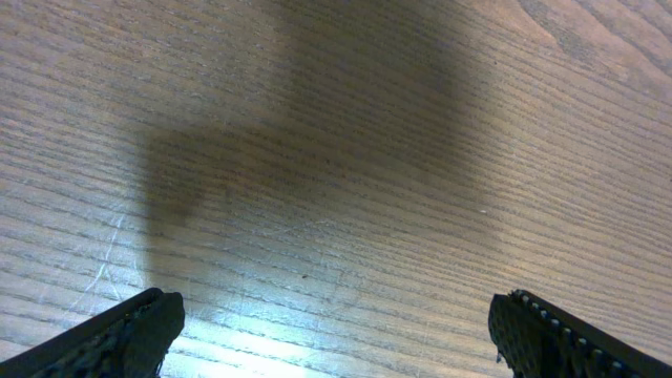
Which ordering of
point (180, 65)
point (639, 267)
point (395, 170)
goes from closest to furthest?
point (180, 65) < point (395, 170) < point (639, 267)

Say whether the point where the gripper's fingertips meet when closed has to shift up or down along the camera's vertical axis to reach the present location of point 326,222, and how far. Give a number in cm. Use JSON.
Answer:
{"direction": "up", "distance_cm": 2.0}

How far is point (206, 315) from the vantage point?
13.3 centimetres

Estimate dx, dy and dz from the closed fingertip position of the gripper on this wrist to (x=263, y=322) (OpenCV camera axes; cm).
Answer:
(-3.0, 2.1, 4.4)

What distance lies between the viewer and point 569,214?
0.169m

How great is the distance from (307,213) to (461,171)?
0.236 ft

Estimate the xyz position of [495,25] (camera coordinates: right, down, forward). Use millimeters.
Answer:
(70, -73, 151)

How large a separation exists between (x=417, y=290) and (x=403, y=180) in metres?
0.050

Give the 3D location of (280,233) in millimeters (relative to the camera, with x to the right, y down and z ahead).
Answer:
(-23, 18, 137)

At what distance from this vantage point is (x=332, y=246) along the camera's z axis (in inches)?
5.62

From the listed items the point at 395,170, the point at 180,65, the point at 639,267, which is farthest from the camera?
the point at 639,267

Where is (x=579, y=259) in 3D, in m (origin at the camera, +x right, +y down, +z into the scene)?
(0.123, 0.036, 0.173)

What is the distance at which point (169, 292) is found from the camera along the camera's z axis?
130 millimetres

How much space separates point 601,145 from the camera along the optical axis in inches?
6.71

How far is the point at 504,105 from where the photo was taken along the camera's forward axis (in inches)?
6.13

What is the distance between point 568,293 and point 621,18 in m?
0.140

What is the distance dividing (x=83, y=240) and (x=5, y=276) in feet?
0.087

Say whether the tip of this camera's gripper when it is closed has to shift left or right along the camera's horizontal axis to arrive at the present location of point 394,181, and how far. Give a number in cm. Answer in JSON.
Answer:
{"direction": "right", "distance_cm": 2.5}

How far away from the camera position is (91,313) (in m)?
0.124

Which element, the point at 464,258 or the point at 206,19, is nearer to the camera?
the point at 206,19

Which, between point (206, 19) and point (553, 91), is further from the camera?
point (553, 91)

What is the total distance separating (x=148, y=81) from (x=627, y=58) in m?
0.220

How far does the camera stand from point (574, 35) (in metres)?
0.161

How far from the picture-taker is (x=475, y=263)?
0.522 feet

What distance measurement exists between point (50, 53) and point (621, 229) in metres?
0.263

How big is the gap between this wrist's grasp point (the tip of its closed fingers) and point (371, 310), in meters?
0.059
